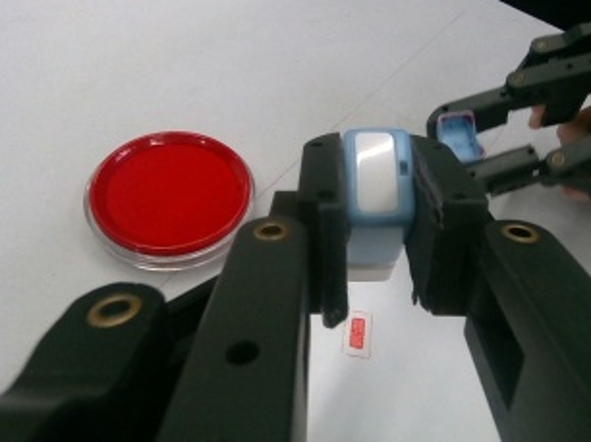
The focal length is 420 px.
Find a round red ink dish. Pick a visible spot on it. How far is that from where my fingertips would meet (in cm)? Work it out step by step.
Where the fingertips would meet: pixel (362, 192), depth ~ 10.8 cm
Round red ink dish: pixel (168, 195), depth ~ 20.7 cm
Ahead = object depth - fingertip depth = 20.7 - 10.8 = 9.9 cm
Right of the fingertips ~ -9.1 cm
Down from the fingertips ~ -0.3 cm
Straight-line distance = sqrt(ahead**2 + right**2 + down**2) = sqrt(9.9**2 + (-9.1)**2 + (-0.3)**2) = 13.5 cm
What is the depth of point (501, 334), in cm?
7.9
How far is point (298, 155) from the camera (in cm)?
25.6
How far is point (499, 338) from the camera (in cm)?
7.9
